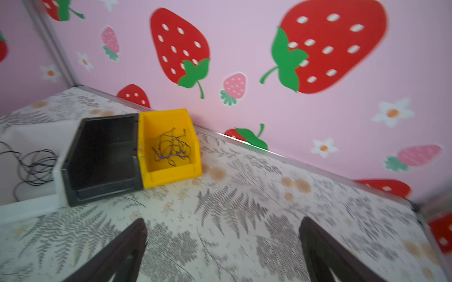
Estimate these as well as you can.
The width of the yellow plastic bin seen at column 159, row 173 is 0.123 meters.
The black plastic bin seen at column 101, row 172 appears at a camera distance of 0.359 meters.
